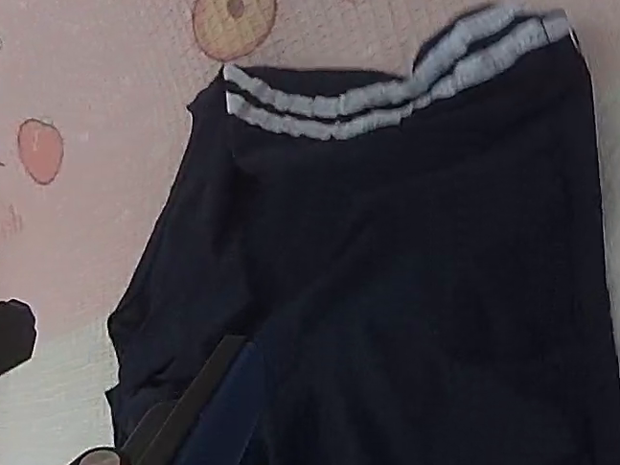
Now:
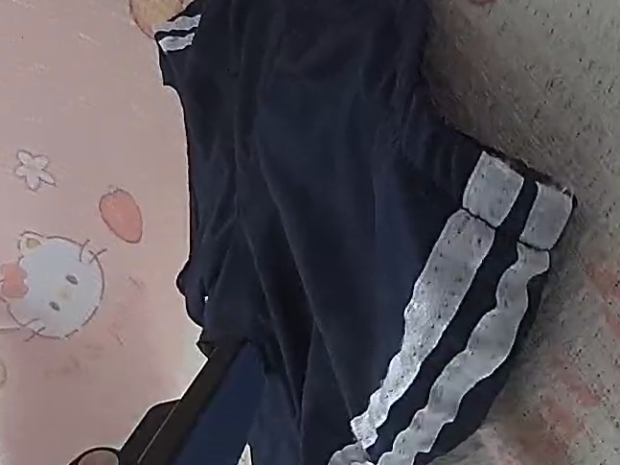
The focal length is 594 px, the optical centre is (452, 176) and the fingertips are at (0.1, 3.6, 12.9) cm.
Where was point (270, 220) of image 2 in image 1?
[304, 402]
